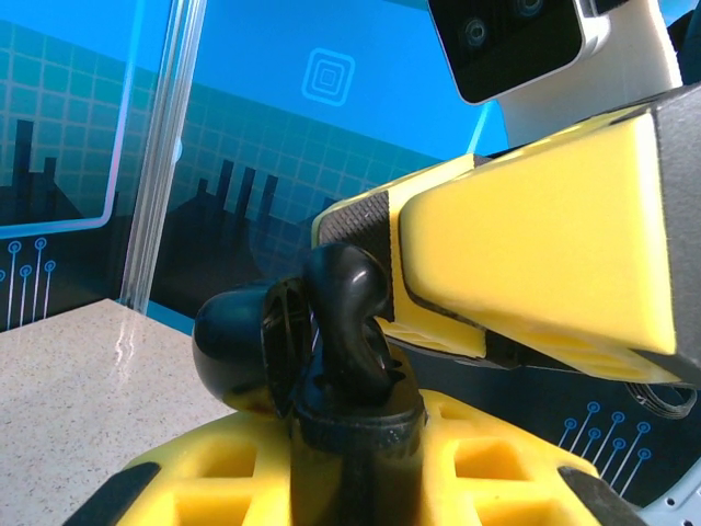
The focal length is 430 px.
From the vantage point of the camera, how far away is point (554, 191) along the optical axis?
60 mm

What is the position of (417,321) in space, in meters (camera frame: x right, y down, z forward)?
(0.015, 0.014, 0.098)

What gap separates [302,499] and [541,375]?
67.9cm

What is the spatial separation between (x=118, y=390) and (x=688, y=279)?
0.629 meters

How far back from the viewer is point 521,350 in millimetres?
125

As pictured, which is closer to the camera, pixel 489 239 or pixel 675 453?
pixel 489 239

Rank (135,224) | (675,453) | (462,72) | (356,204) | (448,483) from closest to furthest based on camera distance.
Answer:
(448,483) < (356,204) < (462,72) < (675,453) < (135,224)

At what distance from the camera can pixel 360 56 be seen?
649mm

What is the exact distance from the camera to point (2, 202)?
1.770 feet

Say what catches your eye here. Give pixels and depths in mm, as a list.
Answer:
- black earbud (348, 297): 65 mm
- black case (232, 353): 62 mm

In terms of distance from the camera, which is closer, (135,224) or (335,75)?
(335,75)

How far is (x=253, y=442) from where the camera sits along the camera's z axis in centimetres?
6.8

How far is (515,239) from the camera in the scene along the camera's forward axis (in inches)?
2.40

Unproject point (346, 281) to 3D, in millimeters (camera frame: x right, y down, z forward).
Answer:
(-1, 3, 65)

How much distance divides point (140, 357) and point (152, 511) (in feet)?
2.177

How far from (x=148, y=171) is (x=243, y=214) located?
18.5 centimetres

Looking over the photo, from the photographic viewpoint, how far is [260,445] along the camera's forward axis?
6.7 centimetres

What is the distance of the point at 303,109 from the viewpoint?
68.6 cm
